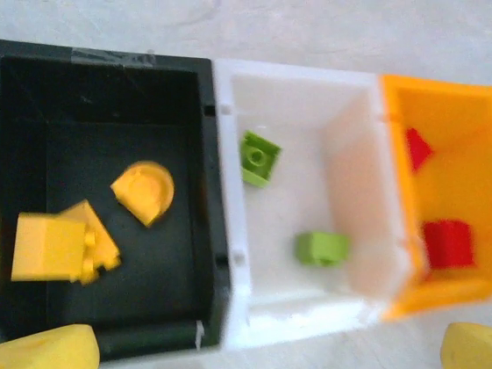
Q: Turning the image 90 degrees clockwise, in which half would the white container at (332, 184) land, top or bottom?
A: bottom
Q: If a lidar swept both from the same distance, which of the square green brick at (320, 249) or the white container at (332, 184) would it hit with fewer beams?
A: the square green brick
